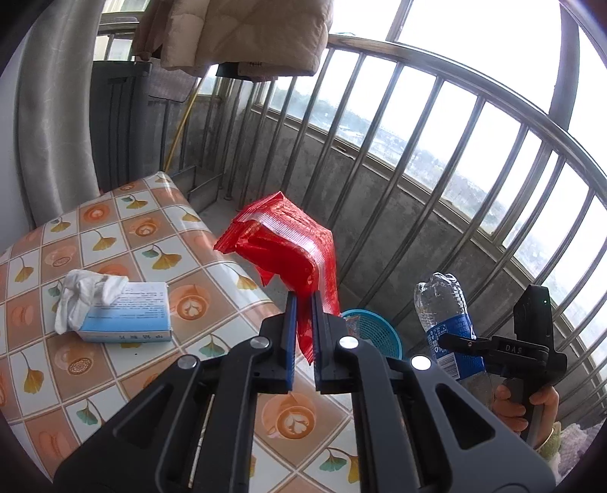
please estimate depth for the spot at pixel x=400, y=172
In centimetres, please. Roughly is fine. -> Looks like 68 cm.
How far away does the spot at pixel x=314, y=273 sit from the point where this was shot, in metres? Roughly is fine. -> That's 0.11 m.
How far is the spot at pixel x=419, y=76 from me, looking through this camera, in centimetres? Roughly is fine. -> Depth: 54 cm.
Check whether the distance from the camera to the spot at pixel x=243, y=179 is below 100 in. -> yes
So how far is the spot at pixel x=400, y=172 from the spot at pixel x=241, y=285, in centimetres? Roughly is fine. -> I'd say 60 cm.
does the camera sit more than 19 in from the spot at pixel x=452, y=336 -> no
